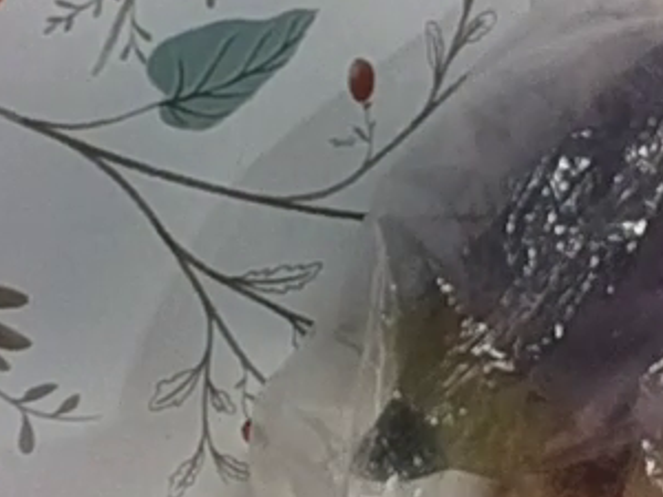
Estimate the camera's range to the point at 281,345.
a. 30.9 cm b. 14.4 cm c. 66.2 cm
b. 14.4 cm
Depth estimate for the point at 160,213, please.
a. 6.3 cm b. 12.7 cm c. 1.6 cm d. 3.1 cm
b. 12.7 cm
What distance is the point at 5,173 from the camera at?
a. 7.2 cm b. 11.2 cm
b. 11.2 cm
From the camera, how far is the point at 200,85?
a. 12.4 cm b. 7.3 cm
a. 12.4 cm
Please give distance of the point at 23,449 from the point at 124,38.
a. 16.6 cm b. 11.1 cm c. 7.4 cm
c. 7.4 cm
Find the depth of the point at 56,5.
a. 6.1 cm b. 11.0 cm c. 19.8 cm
b. 11.0 cm
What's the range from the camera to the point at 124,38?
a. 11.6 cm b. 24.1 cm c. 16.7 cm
a. 11.6 cm
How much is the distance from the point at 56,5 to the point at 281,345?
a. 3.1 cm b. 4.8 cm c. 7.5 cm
c. 7.5 cm
